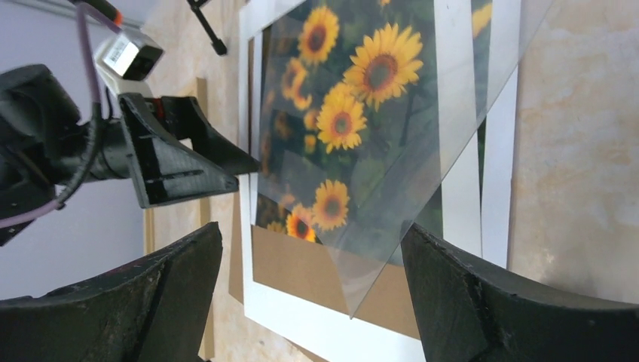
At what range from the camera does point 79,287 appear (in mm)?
76

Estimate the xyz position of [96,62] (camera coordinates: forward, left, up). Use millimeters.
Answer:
(288, 200, 108)

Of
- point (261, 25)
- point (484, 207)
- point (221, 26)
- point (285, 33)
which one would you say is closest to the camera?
point (484, 207)

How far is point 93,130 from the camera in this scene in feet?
0.966

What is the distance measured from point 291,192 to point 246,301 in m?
0.172

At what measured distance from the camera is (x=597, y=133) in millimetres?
158

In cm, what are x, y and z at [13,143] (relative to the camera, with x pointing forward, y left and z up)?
(28.6, 27.2, 3.5)

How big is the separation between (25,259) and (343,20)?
0.849m

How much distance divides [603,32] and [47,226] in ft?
3.180

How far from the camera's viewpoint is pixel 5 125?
0.280 m

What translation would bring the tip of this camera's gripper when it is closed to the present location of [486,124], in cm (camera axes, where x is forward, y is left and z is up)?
(4.8, -10.5, 5.6)

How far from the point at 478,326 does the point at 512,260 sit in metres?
0.130

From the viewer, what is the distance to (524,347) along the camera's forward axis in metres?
0.062

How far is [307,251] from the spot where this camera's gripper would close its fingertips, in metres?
0.181

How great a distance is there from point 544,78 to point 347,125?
147 mm

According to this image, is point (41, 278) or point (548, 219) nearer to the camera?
point (548, 219)

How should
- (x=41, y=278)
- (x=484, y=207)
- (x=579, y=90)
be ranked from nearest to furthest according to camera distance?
1. (x=579, y=90)
2. (x=484, y=207)
3. (x=41, y=278)

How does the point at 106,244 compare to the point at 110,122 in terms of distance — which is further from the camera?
the point at 106,244

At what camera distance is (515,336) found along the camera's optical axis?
65mm

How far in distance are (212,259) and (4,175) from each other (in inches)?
11.06

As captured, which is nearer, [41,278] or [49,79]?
[49,79]

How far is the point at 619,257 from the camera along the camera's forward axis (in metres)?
0.152

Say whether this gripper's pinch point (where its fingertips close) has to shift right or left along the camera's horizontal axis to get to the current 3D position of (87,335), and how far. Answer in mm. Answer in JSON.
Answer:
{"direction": "left", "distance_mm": 40}

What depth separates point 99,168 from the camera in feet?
1.043

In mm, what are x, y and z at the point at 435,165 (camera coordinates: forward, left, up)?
(221, -79, 12)

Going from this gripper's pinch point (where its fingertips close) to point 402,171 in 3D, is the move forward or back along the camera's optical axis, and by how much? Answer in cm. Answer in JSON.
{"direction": "forward", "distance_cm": 9.2}

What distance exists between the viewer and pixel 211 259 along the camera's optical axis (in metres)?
0.131
